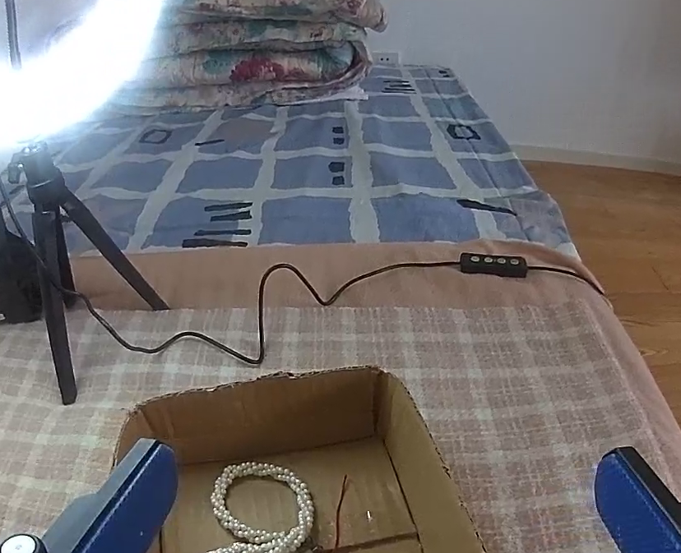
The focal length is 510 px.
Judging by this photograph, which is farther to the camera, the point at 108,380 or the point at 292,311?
the point at 292,311

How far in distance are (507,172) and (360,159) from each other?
0.234m

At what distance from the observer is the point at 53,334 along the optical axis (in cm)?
36.6

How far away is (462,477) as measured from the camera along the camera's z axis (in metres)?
0.308

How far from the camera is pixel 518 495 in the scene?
291 millimetres

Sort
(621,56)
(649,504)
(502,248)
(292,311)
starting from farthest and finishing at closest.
(621,56), (502,248), (292,311), (649,504)

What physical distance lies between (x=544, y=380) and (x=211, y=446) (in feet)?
0.845

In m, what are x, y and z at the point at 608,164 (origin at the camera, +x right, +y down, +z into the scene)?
(0.940, -0.407, 1.588)

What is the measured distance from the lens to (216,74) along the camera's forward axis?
100.1 centimetres

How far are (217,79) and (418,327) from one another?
0.813 metres

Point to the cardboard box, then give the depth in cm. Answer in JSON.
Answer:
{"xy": [419, 430], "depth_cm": 27.2}

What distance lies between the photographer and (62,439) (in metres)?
0.333

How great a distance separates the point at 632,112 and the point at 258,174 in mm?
1390

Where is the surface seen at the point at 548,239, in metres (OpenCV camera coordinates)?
(0.252, -0.047, 0.579)

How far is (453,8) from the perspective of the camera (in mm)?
1329

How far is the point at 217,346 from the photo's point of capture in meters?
0.417

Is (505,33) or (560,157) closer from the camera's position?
(505,33)

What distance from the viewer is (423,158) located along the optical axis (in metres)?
0.802
